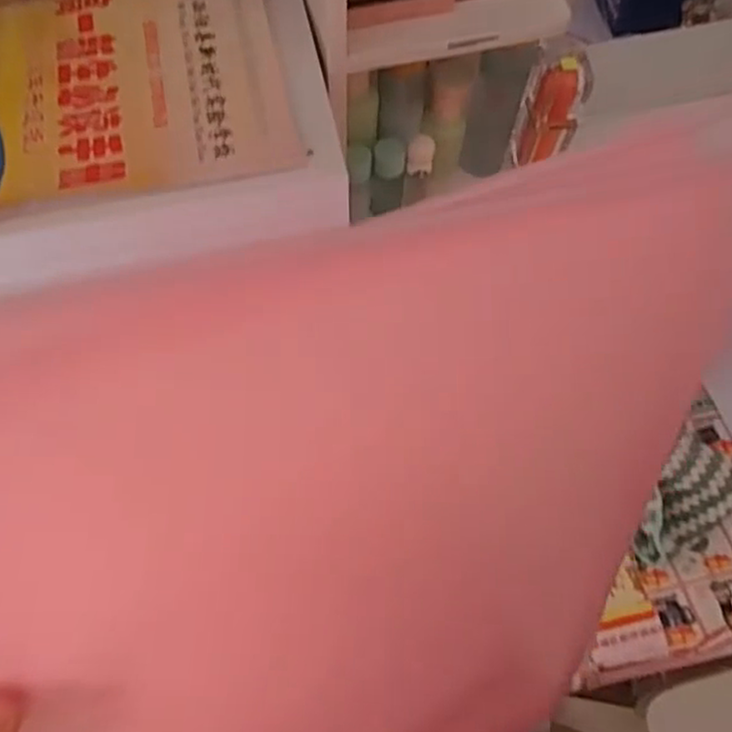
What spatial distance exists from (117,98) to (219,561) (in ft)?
0.940

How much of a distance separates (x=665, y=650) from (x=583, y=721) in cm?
51.0

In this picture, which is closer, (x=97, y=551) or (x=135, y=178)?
(x=97, y=551)

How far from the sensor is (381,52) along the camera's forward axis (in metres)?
0.417

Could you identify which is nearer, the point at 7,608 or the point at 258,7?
the point at 7,608

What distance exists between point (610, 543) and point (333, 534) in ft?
0.518

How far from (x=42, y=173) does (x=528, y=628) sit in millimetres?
397

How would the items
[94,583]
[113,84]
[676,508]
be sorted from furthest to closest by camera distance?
[676,508] → [113,84] → [94,583]

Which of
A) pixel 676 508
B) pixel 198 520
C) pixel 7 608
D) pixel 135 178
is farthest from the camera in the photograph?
pixel 676 508

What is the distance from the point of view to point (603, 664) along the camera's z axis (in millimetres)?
547

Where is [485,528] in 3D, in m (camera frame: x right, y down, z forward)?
(0.064, 0.089, 0.383)

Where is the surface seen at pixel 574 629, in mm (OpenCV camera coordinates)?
(125, 160, 434)

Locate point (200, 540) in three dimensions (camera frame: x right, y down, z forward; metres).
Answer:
(-0.079, 0.081, 0.311)

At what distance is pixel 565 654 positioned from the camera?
442 mm

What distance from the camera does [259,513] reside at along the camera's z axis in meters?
0.333

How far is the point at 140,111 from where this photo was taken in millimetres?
393

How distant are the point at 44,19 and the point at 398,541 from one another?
1.343ft

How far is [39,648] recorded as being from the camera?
23.9cm

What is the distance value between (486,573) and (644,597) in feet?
0.795

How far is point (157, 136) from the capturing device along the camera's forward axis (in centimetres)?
38.3

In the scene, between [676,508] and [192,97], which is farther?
[676,508]

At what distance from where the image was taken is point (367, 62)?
41.5 centimetres

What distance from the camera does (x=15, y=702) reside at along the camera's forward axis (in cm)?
23.7
